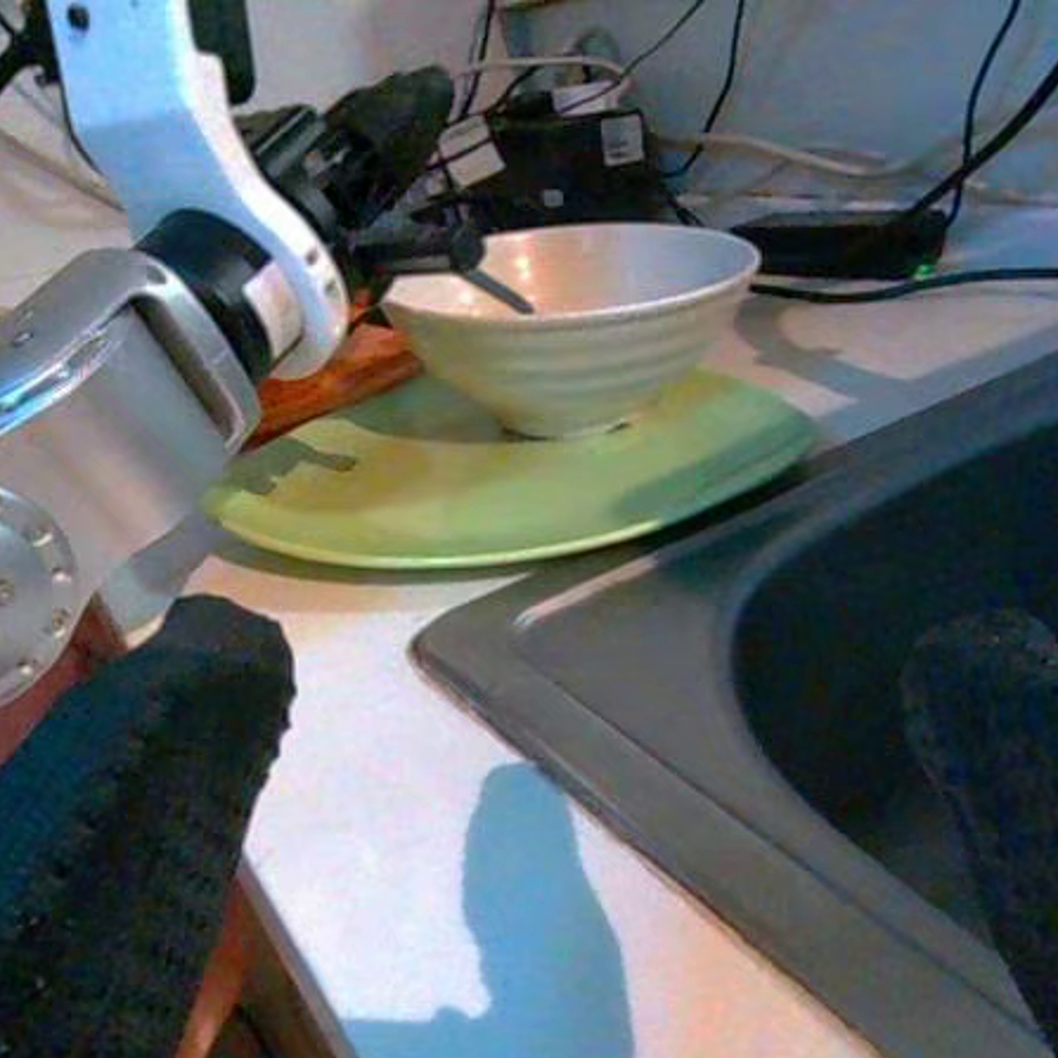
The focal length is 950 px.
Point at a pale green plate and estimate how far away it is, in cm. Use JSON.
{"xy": [498, 493], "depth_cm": 36.4}
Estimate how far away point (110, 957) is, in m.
0.06
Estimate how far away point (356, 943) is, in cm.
19.3
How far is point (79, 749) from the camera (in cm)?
6.9
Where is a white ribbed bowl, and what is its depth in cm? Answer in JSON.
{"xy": [564, 323], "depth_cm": 34.0}
